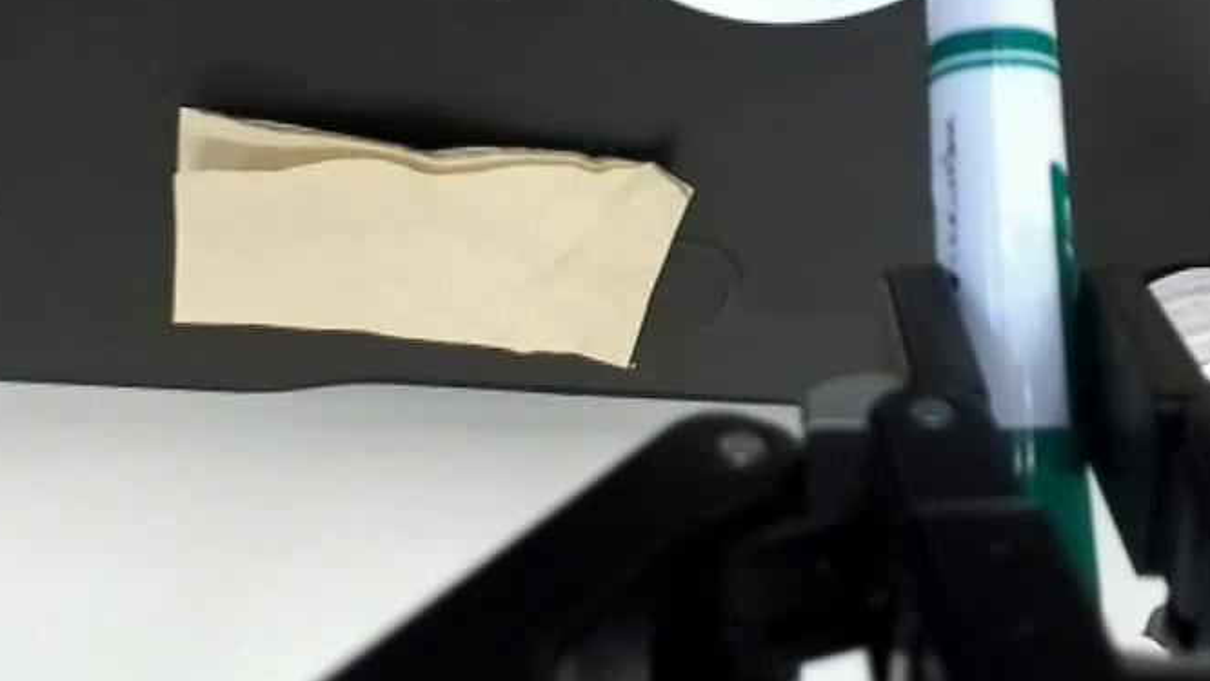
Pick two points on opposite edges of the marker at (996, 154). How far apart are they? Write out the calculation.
True size ≈ 1.7 cm
Opposite edges: (930, 159), (1064, 149)
Size in pixels = sqrt((1064 - 930)^2 + (159 - 149)^2) = 134 px
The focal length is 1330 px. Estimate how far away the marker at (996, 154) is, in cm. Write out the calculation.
Distance from the camera = focal length * true size / size in pixels = 1330 * 1.7 / 134 = 16.9 cm
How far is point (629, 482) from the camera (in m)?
0.115
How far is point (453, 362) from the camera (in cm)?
53.9
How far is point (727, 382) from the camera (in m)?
0.587
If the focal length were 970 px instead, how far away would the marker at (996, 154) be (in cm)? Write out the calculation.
Distance from the camera = focal length * true size / size in pixels = 970 * 1.7 / 134 = 12.3 cm
